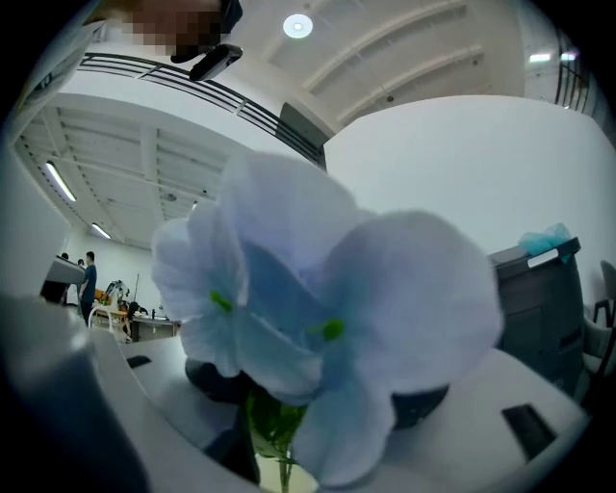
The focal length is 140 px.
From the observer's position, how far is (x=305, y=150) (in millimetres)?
2315

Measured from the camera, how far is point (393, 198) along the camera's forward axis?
4.499 feet

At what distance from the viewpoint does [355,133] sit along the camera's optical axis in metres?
1.918

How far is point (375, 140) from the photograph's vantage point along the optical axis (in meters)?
1.624

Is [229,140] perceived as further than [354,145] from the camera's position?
No

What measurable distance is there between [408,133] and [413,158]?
42.1 cm

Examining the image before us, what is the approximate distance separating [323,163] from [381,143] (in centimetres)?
110.9

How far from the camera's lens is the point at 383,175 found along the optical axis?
1.486 metres

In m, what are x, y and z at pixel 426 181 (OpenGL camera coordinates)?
(1.136, 0.648, -1.131)

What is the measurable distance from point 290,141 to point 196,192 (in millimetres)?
1764

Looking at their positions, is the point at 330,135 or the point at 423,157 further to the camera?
the point at 330,135

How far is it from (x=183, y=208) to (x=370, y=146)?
3317mm

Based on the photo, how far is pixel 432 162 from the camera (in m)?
1.091

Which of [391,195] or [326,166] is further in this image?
[326,166]

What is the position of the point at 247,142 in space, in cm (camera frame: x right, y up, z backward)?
(-63.8, 106.9, -121.7)

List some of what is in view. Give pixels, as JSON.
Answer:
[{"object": "green stem", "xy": [284, 473]}, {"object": "petals", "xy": [327, 309]}]

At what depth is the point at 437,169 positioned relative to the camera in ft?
3.465

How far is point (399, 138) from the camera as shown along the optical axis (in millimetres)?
1371
